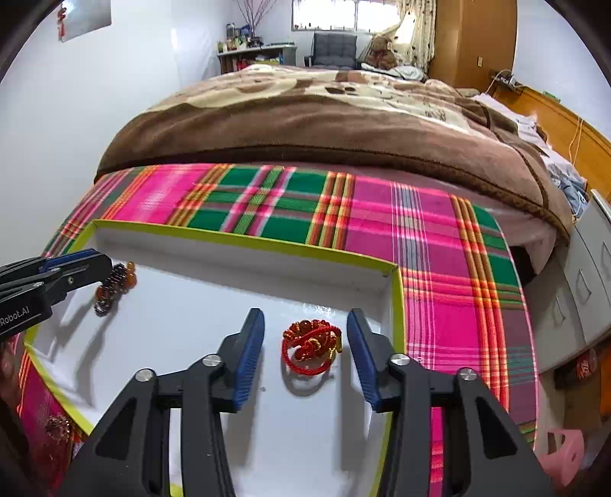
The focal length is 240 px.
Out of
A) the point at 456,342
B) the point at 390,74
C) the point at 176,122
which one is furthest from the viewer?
the point at 390,74

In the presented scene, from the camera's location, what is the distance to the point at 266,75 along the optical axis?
0.907 meters

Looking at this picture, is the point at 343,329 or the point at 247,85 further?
the point at 247,85

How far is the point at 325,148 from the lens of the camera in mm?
484

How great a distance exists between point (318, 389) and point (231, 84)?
101.1 cm

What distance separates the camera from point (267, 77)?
0.872 meters

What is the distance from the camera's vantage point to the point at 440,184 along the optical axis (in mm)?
451

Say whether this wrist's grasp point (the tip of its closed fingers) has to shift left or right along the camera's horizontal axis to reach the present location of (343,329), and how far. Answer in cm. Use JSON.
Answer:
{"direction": "right", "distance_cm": 2.3}

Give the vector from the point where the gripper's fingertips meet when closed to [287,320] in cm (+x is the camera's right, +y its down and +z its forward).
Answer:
(-1.1, 0.3, 1.3)

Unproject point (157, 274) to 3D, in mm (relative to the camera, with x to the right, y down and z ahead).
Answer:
(-117, 15, 163)

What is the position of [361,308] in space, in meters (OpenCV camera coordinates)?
(0.037, 0.033, 0.145)

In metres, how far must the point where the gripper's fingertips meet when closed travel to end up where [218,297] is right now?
0.065

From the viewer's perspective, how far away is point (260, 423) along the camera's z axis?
0.102 m

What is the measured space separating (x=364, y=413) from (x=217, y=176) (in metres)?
0.266

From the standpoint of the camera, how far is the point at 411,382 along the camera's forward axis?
6.3 centimetres

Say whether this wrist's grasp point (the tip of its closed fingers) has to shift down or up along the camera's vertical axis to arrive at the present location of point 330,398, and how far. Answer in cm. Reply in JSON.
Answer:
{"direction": "down", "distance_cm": 4.2}

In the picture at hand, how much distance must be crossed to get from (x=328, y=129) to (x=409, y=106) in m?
0.456

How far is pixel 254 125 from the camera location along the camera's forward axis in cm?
51.9

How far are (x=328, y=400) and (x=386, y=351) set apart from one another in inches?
2.13

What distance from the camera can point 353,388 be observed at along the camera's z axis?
0.115m

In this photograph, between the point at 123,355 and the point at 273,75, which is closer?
the point at 123,355

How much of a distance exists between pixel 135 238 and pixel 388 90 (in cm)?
99.3

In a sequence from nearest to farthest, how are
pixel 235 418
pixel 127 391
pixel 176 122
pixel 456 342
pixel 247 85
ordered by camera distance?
pixel 127 391
pixel 235 418
pixel 456 342
pixel 176 122
pixel 247 85

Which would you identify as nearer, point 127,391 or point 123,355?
point 127,391

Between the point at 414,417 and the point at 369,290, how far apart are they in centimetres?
10.0

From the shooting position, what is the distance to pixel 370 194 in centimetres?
22.3

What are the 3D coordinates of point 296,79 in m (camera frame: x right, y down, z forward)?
(-0.029, -0.729, 0.768)
